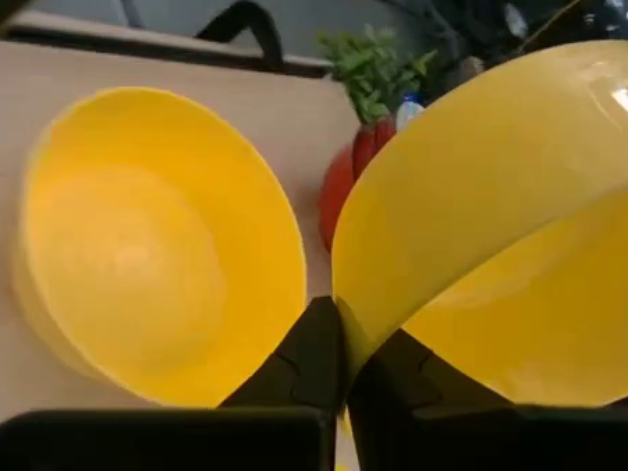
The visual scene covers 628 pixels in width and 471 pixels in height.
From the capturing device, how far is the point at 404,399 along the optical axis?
6.2 cm

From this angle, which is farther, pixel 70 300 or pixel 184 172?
pixel 184 172

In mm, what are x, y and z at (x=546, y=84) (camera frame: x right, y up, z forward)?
(41, 27, 81)

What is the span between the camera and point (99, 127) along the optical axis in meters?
0.170

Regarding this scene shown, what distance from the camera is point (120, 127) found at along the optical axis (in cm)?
17.7

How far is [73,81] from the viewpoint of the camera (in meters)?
0.194

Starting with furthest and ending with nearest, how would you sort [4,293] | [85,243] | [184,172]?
[184,172]
[85,243]
[4,293]

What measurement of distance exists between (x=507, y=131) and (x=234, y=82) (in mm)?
235

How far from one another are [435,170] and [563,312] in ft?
0.293

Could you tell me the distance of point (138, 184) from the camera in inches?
7.82

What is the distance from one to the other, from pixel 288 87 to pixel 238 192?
0.483ft

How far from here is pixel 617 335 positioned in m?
0.137

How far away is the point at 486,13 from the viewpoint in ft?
11.180

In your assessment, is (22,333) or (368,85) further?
(368,85)

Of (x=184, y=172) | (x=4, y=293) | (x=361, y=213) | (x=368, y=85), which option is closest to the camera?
(x=361, y=213)

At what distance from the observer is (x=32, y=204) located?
16.2 centimetres

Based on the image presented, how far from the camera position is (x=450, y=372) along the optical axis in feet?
0.222

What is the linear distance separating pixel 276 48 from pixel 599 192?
0.545 m

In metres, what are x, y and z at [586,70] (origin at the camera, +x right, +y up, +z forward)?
(0.048, 0.029, 0.081)

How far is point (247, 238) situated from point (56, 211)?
0.085 m

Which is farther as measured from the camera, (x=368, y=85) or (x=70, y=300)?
(x=368, y=85)

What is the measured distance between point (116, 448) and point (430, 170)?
0.067 meters

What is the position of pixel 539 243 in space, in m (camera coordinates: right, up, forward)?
(0.068, -0.002, 0.137)
